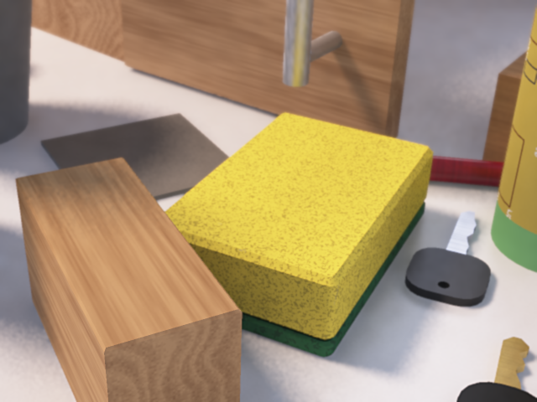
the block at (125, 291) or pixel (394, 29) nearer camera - The block at (125, 291)
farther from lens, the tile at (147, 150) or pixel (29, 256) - The tile at (147, 150)
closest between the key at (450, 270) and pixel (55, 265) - Pixel (55, 265)
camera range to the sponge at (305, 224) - 257 mm
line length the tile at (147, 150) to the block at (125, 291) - 167 mm
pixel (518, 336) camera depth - 259 mm
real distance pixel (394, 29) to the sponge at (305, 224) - 119 mm
